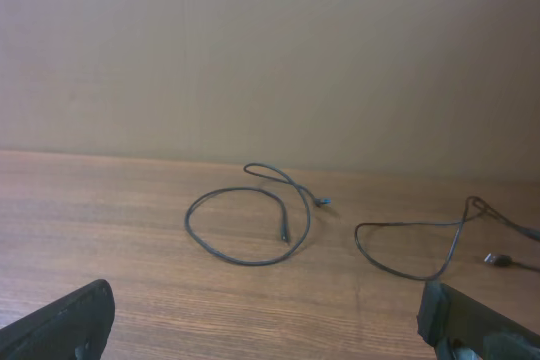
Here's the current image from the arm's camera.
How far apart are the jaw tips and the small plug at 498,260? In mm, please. 410 millimetres
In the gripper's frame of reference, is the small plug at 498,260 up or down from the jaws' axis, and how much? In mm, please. down: 181 millimetres
